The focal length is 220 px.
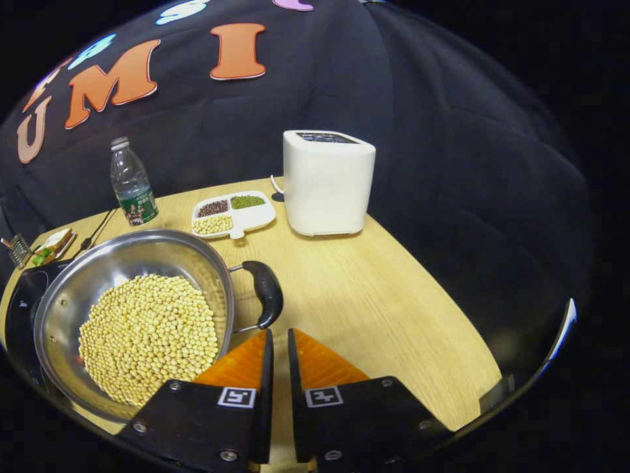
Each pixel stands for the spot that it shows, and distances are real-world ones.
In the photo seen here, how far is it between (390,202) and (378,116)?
327mm

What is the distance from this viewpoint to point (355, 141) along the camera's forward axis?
0.932 ft

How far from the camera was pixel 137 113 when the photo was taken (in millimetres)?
308

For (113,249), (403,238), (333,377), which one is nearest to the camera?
(333,377)

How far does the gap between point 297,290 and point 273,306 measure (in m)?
0.096

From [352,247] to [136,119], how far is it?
0.644 metres

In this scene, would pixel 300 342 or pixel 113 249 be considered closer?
pixel 300 342

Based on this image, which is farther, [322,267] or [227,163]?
[227,163]

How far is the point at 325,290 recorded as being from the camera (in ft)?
0.772

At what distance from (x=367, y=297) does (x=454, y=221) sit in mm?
483

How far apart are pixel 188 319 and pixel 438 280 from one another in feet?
2.351

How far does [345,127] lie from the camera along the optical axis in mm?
589

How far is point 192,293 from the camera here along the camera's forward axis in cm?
19.5

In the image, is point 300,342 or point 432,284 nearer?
point 300,342

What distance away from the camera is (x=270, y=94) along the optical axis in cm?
45.4

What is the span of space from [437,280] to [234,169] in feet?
2.512

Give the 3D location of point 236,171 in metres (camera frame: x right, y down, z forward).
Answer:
(-0.223, -0.219, 0.557)

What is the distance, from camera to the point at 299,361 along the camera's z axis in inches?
3.70

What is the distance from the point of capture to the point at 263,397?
0.206 ft

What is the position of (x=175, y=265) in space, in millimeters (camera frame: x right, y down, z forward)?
(-166, 39, 209)

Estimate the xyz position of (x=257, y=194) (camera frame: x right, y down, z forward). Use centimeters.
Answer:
(-11.4, -9.7, 40.5)

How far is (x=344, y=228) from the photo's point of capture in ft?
0.993

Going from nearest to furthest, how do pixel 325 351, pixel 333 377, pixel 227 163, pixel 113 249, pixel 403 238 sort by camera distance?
pixel 333 377 < pixel 325 351 < pixel 113 249 < pixel 227 163 < pixel 403 238
